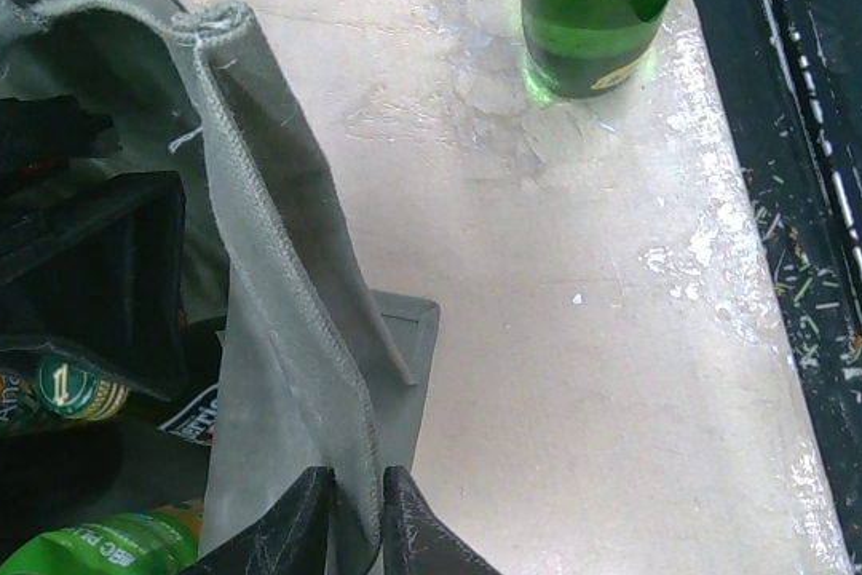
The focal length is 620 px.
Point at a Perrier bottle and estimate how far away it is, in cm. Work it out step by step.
Pixel: (586, 35)
Opposite edges: (527, 43), (650, 43)
Apparent span = 650 - 527 = 123 px
Real span ≈ 5.8 cm
Distance from the camera = focal length * real span / apparent span = 620 * 5.8 / 123 = 29.2 cm
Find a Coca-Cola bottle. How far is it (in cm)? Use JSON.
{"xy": [2, 484], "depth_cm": 32.0}
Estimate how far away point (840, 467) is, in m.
0.321
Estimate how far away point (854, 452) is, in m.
0.321
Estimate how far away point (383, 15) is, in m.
0.373
